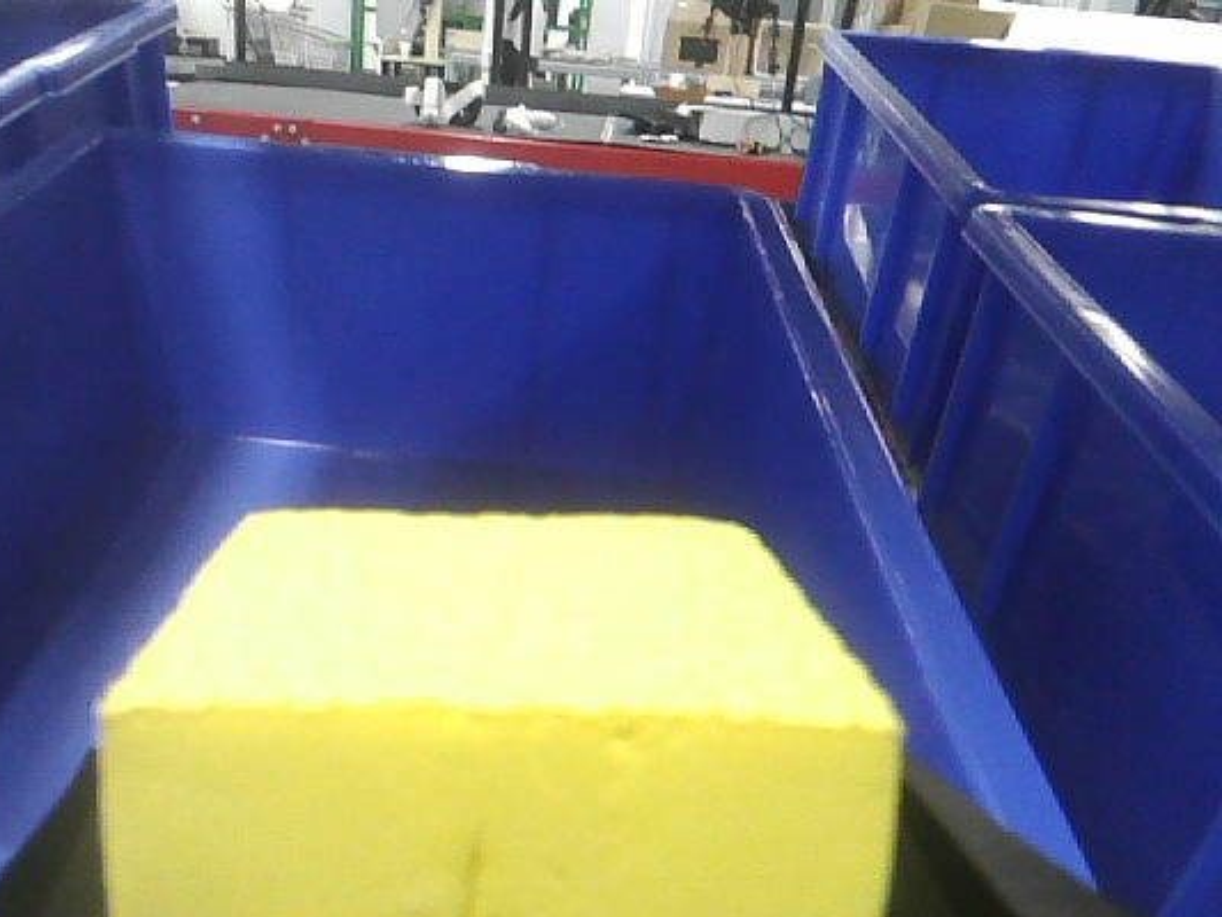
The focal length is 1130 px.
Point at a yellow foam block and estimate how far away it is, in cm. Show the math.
Position in the image: (496, 808)
Opposite edges: (104, 805), (893, 805)
Apparent span = 893 - 104 = 789 px
Actual span ≈ 5.1 cm
Distance = focal length * actual span / apparent span = 1130 * 5.1 / 789 = 7.3 cm
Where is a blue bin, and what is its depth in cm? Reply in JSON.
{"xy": [893, 193], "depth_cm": 77.7}
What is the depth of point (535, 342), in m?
0.640
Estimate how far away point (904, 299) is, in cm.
73.1
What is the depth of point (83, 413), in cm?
57.5
